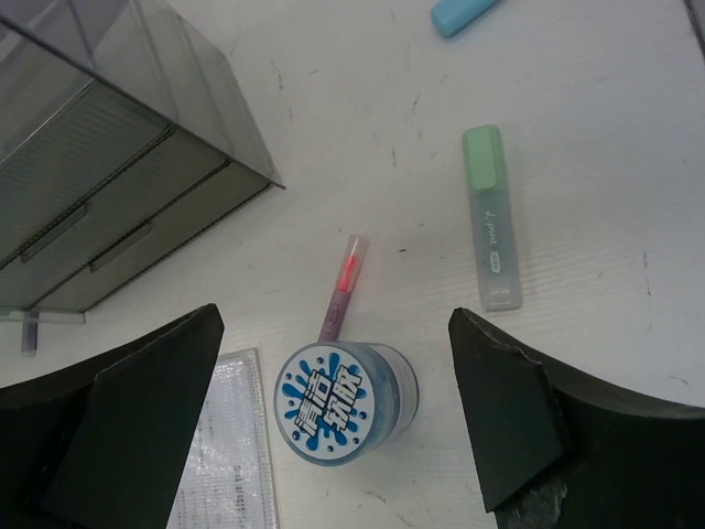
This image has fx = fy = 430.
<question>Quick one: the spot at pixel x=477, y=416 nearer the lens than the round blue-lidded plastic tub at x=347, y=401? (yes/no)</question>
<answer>yes</answer>
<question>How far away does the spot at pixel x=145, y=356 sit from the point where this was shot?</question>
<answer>10.0cm</answer>
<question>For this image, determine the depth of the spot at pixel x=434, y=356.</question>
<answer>27.6cm</answer>
